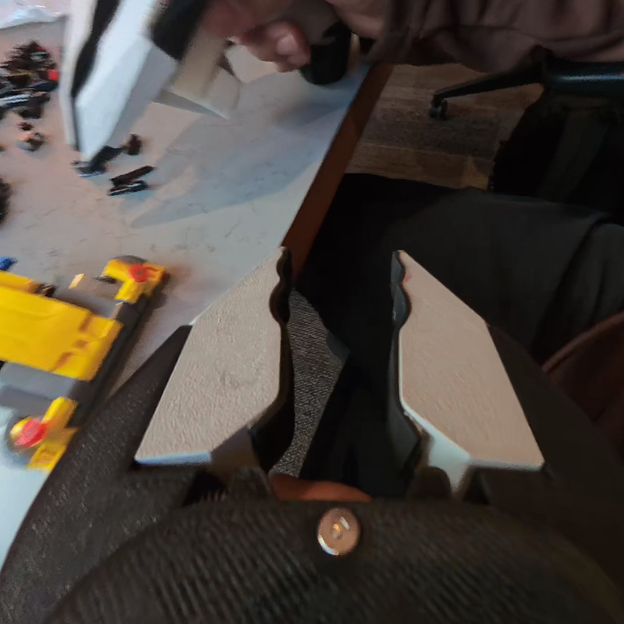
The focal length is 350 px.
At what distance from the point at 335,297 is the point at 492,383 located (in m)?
0.21

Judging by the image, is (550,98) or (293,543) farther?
(550,98)

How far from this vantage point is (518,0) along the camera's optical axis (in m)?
0.16

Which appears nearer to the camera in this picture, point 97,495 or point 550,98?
point 97,495

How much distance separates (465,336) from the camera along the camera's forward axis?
3.42 inches

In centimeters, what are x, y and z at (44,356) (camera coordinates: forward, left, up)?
(13.9, 9.6, -1.5)

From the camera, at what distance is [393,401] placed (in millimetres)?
72

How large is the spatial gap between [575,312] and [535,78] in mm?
1039

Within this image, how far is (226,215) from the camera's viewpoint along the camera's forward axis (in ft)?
0.60

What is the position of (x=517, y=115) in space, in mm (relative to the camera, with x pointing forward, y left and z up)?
(1038, -673, 645)

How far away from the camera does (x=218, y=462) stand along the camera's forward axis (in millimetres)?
67

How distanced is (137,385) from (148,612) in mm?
44

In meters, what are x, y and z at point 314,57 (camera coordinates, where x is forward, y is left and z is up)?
(0.198, -0.002, 0.153)

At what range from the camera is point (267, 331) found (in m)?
0.09

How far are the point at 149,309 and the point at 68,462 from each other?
108mm

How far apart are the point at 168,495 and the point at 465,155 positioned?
1.20 meters

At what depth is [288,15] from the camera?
6.77 inches

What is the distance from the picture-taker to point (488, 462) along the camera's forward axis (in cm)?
6.2

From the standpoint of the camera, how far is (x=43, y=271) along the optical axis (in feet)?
0.63

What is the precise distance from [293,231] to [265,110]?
0.322 ft
